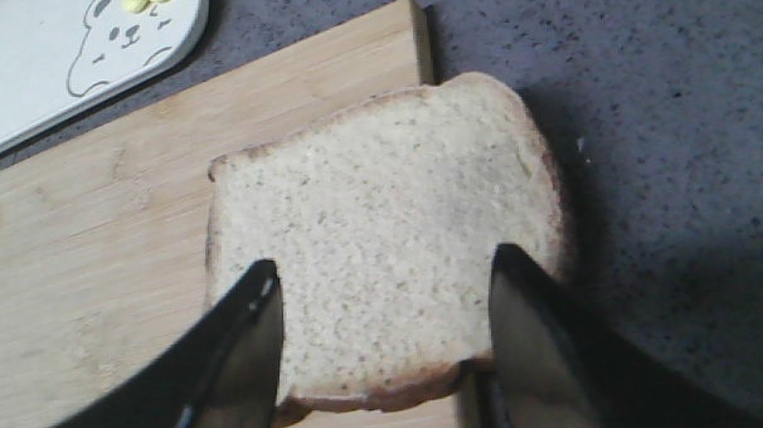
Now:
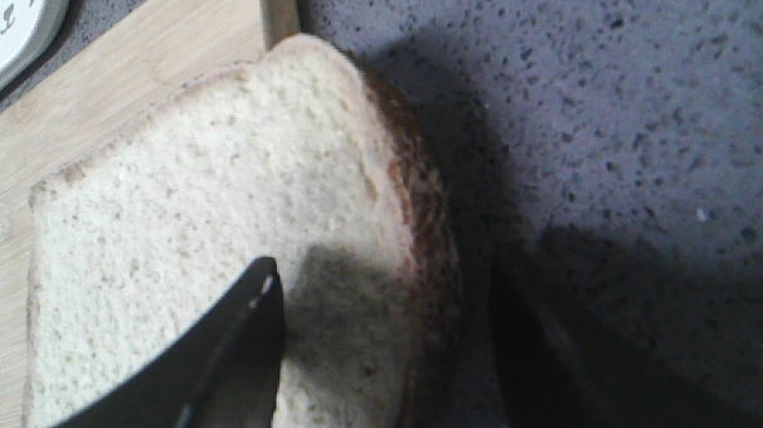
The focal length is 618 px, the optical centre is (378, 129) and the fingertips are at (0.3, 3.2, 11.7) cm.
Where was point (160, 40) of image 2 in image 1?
[320, 68]
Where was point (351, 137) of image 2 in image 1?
[512, 138]
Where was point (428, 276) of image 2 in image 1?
[567, 222]
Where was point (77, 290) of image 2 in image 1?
[262, 233]
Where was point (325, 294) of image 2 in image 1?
[491, 231]
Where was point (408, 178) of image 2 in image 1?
[554, 163]
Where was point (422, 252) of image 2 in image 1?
[564, 208]
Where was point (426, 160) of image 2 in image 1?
[560, 158]
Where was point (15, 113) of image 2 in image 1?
[157, 110]
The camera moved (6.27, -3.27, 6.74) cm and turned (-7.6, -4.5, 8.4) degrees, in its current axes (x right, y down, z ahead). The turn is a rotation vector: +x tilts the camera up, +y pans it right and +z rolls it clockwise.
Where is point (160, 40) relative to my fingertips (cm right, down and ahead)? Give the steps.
In image 1: (320, 68)
Lens distortion: small
Corrected for the turn = (320, 68) rotated by (7.6, 4.5, -8.4) degrees = (353, -10)
Disparity in x = 353 - 160 = 193 px
Pixels from centre = 353 - 378 = -25 px
Depth = (focal length × move right - pixels from centre × move ahead) / disparity = (618 × 6.27 - (-25) × 6.74) / 193 = (3874.86 - (-168.5)) / 193 = 4043.36 / 193 = 21.0 cm
Right of the camera = (x - centre x) × depth / focal length = (160 - 378) × 21.0 / 618 = -7.4 cm
Down from the camera = (y - centre y) × depth / focal length = (40 - 129) × 21.0 / 618 = -3.0 cm
Offset = (right, down, depth) - fingertips = (-7.4, -3.0, 21.0) - (0.3, 3.2, 11.7) = (-7.7, -6.2, 9.3) cm
Would the fingertips close on that exact spot? no
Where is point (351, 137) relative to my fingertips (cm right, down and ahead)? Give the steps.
In image 1: (512, 138)
Lens distortion: small
Corrected for the turn = (512, 138) rotated by (7.6, 4.5, -8.4) degrees = (559, 31)
Disparity in x = 559 - 351 = 208 px
Pixels from centre = 559 - 378 = 181 px
Depth = (focal length × move right - pixels from centre × move ahead) / disparity = (618 × 6.27 - 181 × 6.74) / 208 = (3874.86 - 1219.94) / 208 = 2654.92 / 208 = 12.8 cm
Right of the camera = (x - centre x) × depth / focal length = (351 - 378) × 12.8 / 618 = -0.6 cm
Down from the camera = (y - centre y) × depth / focal length = (137 - 129) × 12.8 / 618 = 0.2 cm
Offset = (right, down, depth) - fingertips = (-0.6, 0.2, 12.8) - (0.3, 3.2, 11.7) = (-0.9, -3.0, 1.1) cm
Would the fingertips close on that exact spot? no
